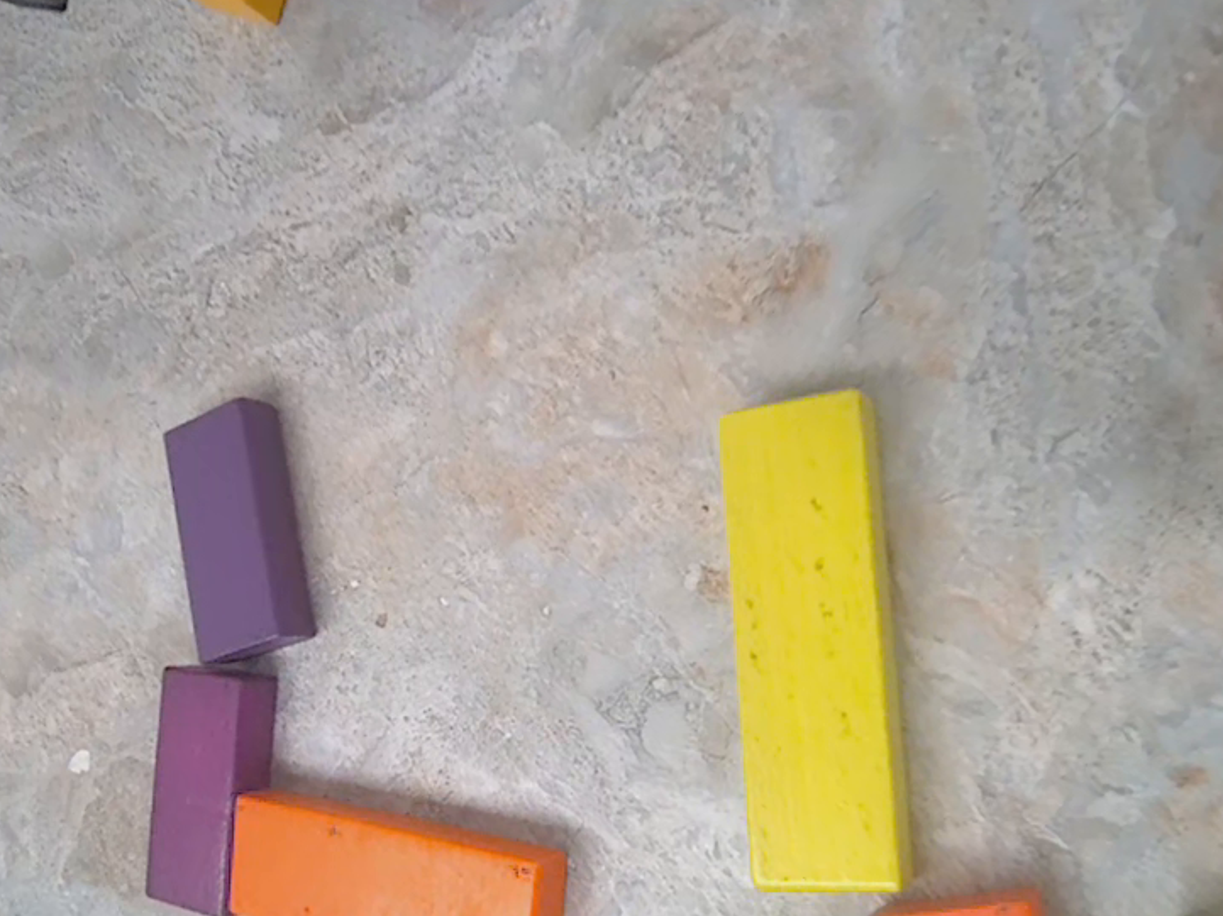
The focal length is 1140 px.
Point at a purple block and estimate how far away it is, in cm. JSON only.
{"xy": [236, 508], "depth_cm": 30.2}
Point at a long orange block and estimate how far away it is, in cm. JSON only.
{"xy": [405, 889], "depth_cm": 27.2}
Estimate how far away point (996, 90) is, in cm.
22.5
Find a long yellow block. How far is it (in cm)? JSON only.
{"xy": [822, 755], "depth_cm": 22.4}
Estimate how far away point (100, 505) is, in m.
0.35
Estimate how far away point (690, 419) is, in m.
0.26
